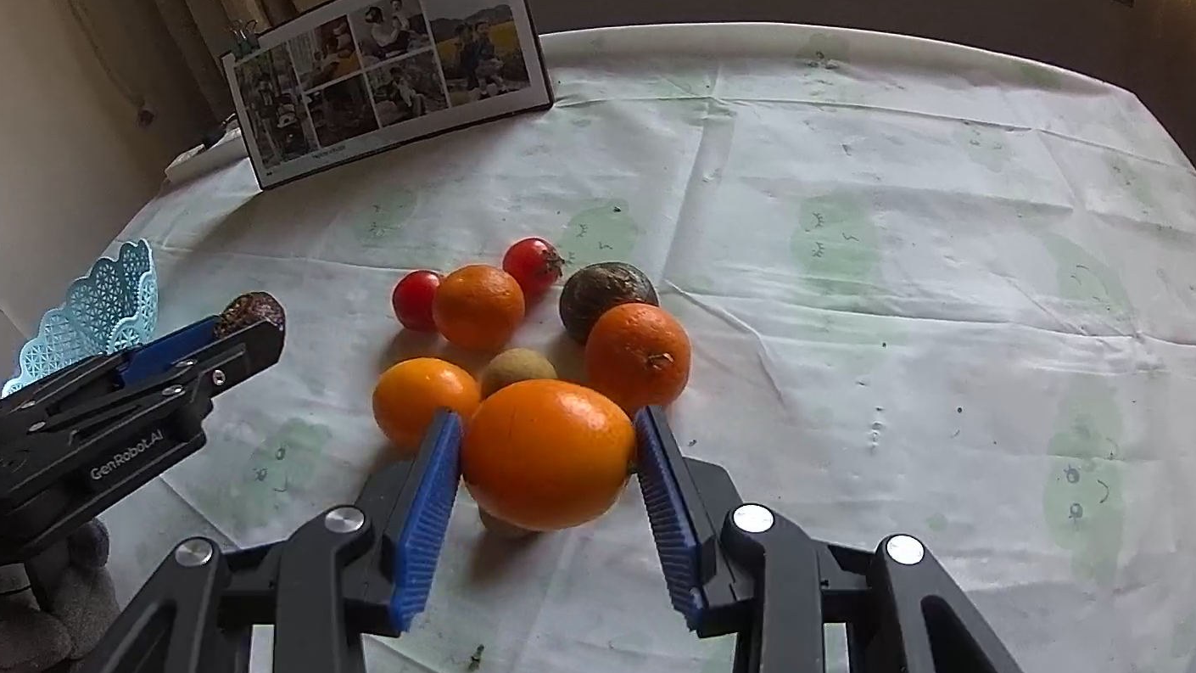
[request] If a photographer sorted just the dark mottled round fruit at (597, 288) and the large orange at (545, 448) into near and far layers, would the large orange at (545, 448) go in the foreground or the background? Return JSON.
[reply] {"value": "the foreground"}
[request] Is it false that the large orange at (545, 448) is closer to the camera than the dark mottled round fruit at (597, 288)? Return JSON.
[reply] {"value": "no"}
